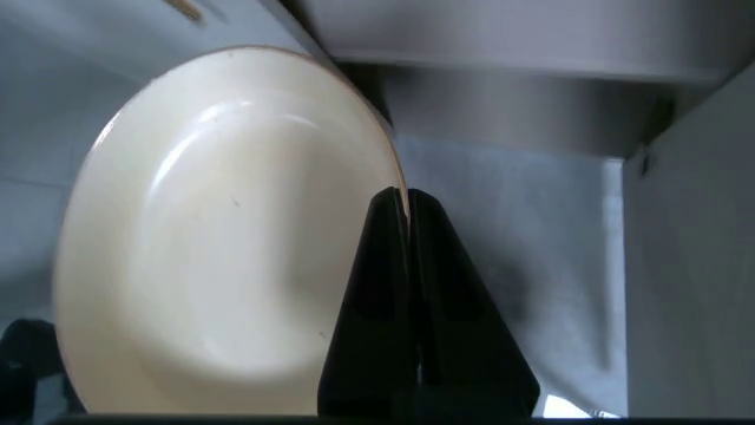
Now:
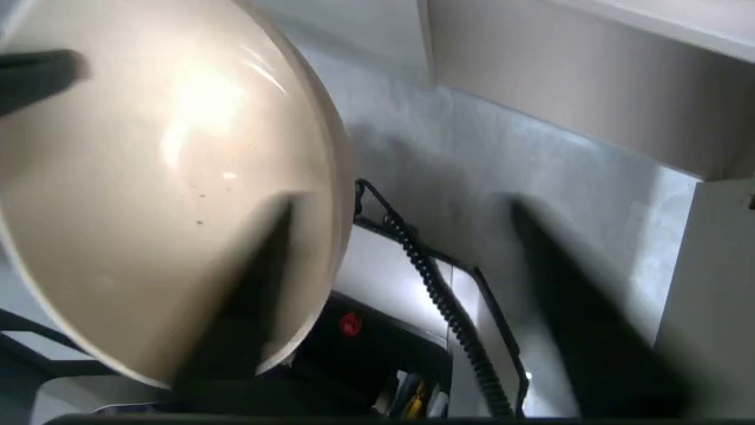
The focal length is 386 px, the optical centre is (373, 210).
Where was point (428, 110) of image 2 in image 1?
[401, 156]
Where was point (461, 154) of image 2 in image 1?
[434, 186]
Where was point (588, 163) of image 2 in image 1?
[542, 172]
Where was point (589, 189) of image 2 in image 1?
[549, 194]
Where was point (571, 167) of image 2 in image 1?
[529, 178]
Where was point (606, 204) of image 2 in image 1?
[568, 204]
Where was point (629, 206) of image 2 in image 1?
[588, 201]
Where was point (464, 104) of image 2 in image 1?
[428, 146]
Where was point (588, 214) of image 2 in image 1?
[554, 215]
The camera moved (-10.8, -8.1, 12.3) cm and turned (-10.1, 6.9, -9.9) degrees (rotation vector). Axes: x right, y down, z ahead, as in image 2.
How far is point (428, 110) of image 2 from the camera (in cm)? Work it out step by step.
Match in image 1: (401, 156)
Lens distortion: small
With the camera's turn undone = (401, 156) rotated by (10.1, -6.9, 9.9) degrees = (370, 87)
Parallax in x = 370 - 428 = -58 px
Pixels from centre = 370 - 373 = -3 px
Depth = (focal length * move right - pixels from centre * move ahead) / parallax = (386 * (-10.8) - (-3) * 12.3) / (-58) = (-4168.8 - (-36.9)) / (-58) = -4131.9 / (-58) = 71.2 cm
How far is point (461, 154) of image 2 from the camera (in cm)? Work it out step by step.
Match in image 1: (434, 186)
Lens distortion: small
With the camera's turn undone = (434, 186) rotated by (10.1, -6.9, 9.9) degrees = (397, 124)
Parallax in x = 397 - 461 = -64 px
Pixels from centre = 397 - 373 = 24 px
Depth = (focal length * move right - pixels from centre * move ahead) / parallax = (386 * (-10.8) - 24 * 12.3) / (-64) = (-4168.8 - 295.2) / (-64) = -4464 / (-64) = 69.8 cm
